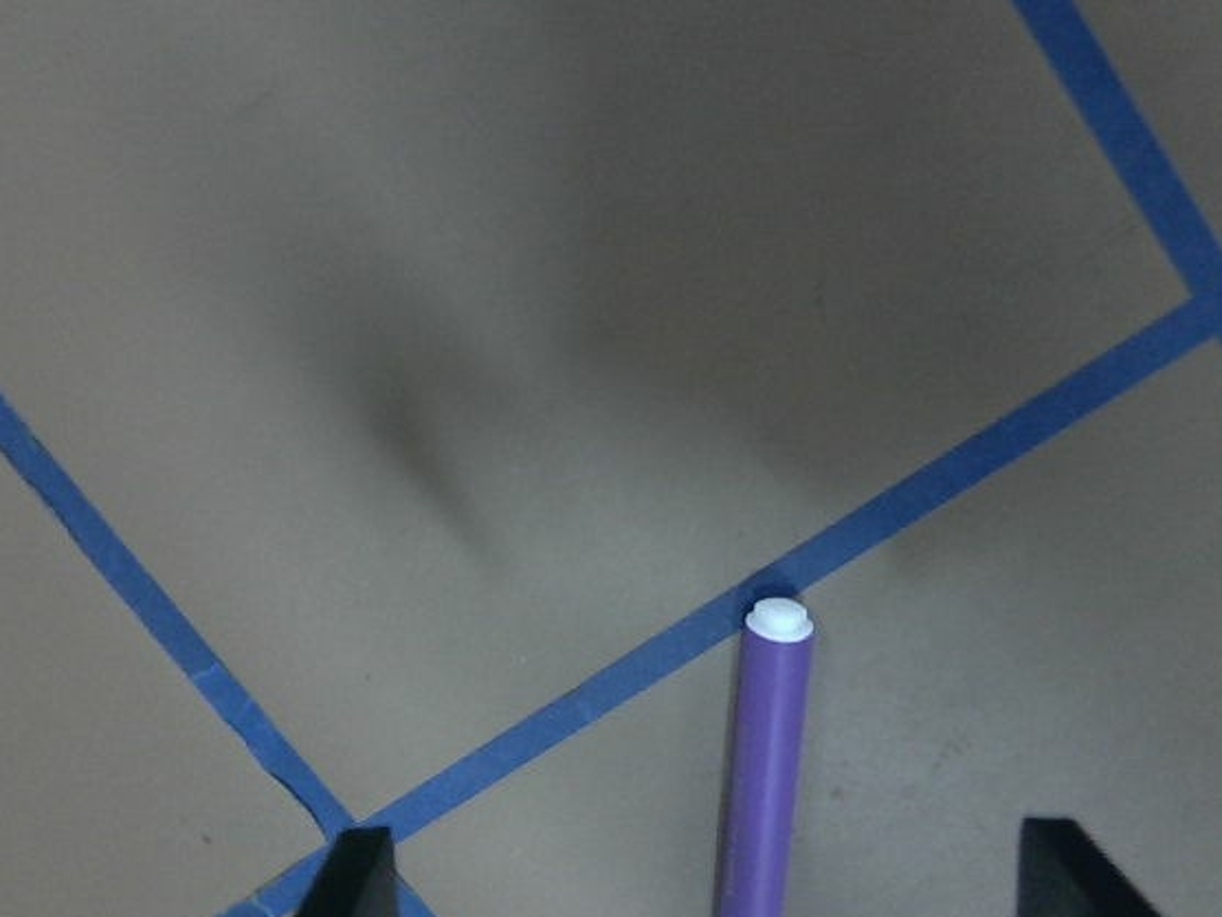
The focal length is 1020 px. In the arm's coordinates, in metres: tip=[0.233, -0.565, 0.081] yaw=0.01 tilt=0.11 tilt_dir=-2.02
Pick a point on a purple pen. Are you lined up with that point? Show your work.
Purple pen: at (779, 634)
Where the gripper would land: (693, 648)
Offset right in the image: about 0.019 m
Offset up in the image: about 0.008 m
Image right, in the arm's axes = (cos(yaw), sin(yaw)) = (cos(0.01), sin(0.01)) = (1.000, 0.010)
Image up, in the arm's axes = (-sin(yaw), cos(yaw)) = (-0.010, 1.000)
Move = offset right * image right + offset up * image up = 0.019 * (1.000, 0.010) + 0.008 * (-0.010, 1.000) = (0.019, 0.008) m
Target = tip + move = (0.233, -0.565) + (0.019, 0.008) = (0.252, -0.557) m
Length of the move = sqrt(0.019^2 + 0.008^2) = 0.021 m
Lined up (within 0.02 m)? 0.021 >= 0.02, so no
